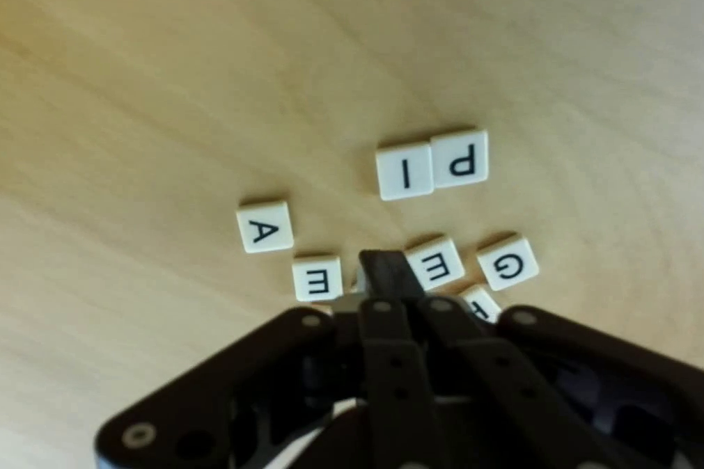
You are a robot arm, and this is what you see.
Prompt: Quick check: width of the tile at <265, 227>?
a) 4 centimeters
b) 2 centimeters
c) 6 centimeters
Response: b) 2 centimeters

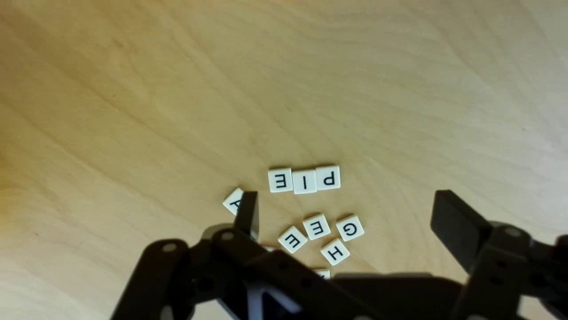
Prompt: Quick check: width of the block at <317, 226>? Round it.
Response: 2 centimeters

